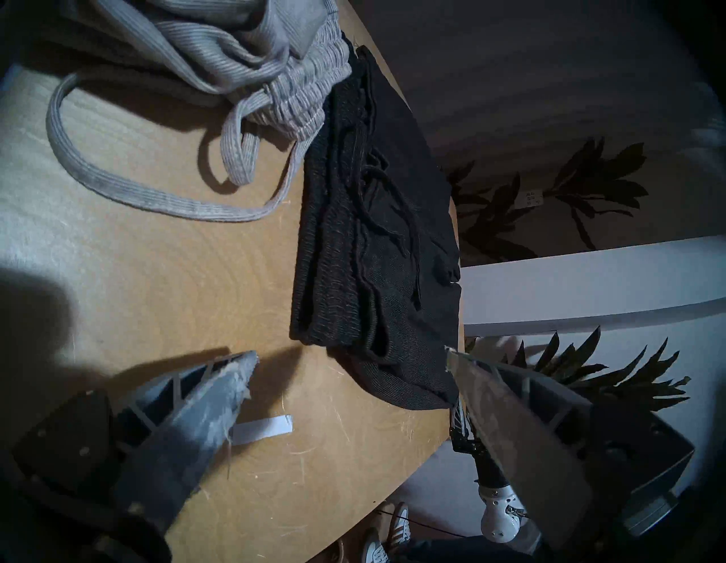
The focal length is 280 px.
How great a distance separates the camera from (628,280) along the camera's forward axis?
27.72 inches

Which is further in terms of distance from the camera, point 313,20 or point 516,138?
point 516,138

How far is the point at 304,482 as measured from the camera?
168 millimetres

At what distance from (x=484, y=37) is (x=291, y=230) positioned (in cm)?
102.8

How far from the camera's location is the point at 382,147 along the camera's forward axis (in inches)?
11.64

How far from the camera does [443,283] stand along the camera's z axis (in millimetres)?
498

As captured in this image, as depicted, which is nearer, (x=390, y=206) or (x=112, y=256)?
(x=112, y=256)

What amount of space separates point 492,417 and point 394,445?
0.820 ft

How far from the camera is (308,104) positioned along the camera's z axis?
0.143 m

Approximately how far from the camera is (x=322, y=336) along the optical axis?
6.63 inches

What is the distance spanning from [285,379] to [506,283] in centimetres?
91.2

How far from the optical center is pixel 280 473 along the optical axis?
151 mm

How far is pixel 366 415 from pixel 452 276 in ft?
1.239

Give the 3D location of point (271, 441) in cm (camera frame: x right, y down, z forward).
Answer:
(-4.9, 9.3, 15.0)

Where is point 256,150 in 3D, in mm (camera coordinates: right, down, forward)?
(-58, -75, 154)

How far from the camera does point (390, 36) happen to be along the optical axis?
2.526 feet

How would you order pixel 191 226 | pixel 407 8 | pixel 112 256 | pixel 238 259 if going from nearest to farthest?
pixel 112 256 → pixel 191 226 → pixel 238 259 → pixel 407 8

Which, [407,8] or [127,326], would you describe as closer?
[127,326]

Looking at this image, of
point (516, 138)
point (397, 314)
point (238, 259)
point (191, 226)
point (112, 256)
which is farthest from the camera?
point (516, 138)

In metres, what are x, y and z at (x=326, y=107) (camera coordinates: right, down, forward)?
(-0.025, -0.142, 0.217)

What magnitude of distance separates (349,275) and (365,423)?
0.140 meters

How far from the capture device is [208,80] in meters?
0.093

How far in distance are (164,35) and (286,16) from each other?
47 millimetres
